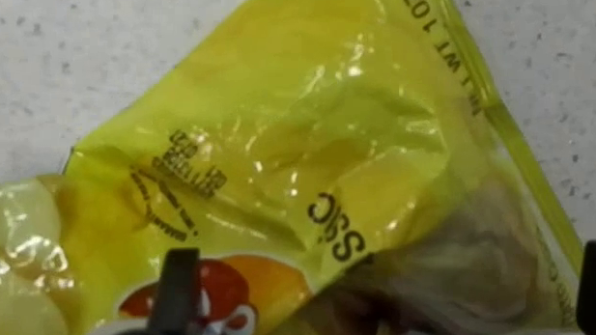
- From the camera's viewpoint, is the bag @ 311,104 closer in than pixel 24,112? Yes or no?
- yes
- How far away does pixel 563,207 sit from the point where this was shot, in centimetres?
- about 20.8 centimetres
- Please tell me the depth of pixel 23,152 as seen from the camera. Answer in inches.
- about 7.4 inches
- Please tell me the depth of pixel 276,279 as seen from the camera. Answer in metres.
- about 0.154 metres
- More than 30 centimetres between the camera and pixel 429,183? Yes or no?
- no
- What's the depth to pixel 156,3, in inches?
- about 7.0 inches
